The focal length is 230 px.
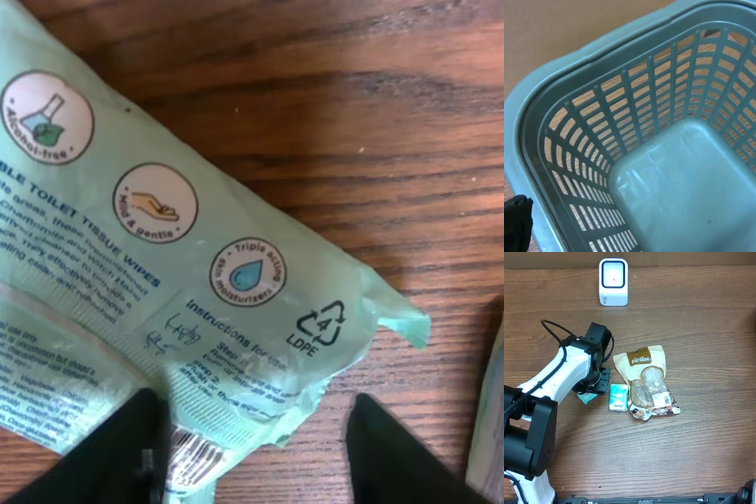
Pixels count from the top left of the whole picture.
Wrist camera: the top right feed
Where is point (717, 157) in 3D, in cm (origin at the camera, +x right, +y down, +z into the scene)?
(17.1, 6.0, 42.7)

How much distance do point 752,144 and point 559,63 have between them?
0.360 metres

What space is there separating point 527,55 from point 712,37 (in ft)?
0.999

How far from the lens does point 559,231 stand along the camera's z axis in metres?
0.169

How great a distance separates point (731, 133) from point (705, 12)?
0.241 meters

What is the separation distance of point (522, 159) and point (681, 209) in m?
0.301

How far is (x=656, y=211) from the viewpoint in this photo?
40.2 cm

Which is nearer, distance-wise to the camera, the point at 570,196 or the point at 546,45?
the point at 570,196

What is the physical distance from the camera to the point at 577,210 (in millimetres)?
237

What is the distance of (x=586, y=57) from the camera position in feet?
0.689

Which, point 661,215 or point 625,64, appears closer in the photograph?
point 625,64

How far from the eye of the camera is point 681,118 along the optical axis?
0.448 meters

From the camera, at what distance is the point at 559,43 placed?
1.329 feet

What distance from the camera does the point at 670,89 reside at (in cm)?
33.0

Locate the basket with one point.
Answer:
[590,148]

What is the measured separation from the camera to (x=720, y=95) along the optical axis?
0.361m

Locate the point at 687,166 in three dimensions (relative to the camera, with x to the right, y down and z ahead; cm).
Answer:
(11.0, 7.8, 42.6)

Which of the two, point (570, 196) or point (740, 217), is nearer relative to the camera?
point (570, 196)
